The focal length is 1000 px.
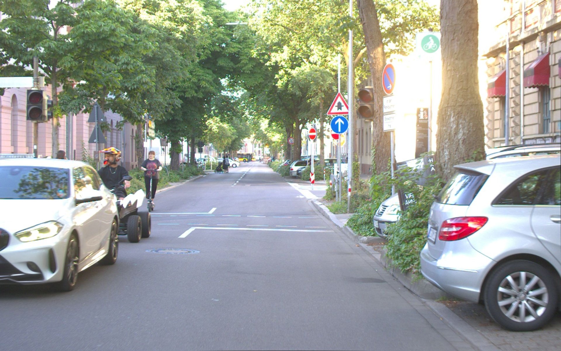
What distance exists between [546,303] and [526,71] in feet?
78.3

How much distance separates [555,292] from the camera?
8.72 m

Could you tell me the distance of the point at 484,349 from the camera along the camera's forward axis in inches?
331

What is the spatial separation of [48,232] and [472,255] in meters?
4.57

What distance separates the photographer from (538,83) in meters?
29.2

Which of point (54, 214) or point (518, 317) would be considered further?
point (54, 214)

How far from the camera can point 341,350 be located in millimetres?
7973

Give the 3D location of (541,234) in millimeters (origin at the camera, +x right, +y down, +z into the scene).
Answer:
(2294, 541, 8749)

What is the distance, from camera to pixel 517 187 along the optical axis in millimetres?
8944

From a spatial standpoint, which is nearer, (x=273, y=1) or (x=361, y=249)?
(x=361, y=249)

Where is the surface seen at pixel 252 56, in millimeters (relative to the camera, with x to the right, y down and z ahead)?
(-1710, -7489, 65101)

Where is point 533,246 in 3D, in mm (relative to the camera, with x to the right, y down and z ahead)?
(2210, 643, 8699)

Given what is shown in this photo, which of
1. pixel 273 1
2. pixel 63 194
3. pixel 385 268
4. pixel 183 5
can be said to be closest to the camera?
pixel 63 194

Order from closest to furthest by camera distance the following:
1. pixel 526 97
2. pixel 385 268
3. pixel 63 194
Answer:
pixel 63 194, pixel 385 268, pixel 526 97

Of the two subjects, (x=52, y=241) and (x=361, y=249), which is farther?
(x=361, y=249)

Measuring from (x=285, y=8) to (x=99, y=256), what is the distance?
974 inches

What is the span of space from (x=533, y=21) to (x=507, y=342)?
24719mm

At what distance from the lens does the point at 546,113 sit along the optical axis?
3002cm

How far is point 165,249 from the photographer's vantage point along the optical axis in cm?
1604

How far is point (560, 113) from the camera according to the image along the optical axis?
28.6 m

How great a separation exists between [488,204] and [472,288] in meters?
0.76

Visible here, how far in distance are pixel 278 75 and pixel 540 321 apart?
59352 millimetres

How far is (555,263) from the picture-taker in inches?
344
